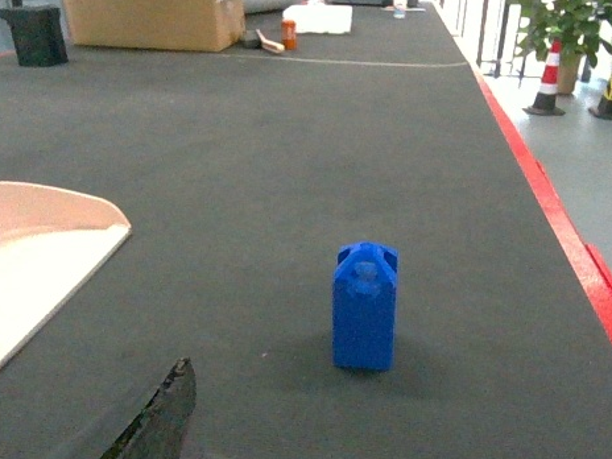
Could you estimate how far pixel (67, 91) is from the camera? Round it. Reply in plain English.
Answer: Pixel (67, 91) sits 117 centimeters from the camera.
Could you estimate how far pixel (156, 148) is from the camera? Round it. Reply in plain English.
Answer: Pixel (156, 148) sits 86 centimeters from the camera.
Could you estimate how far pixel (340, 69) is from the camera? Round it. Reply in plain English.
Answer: Pixel (340, 69) sits 140 centimeters from the camera.
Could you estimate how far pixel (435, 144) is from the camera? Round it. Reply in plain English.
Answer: Pixel (435, 144) sits 88 centimeters from the camera.
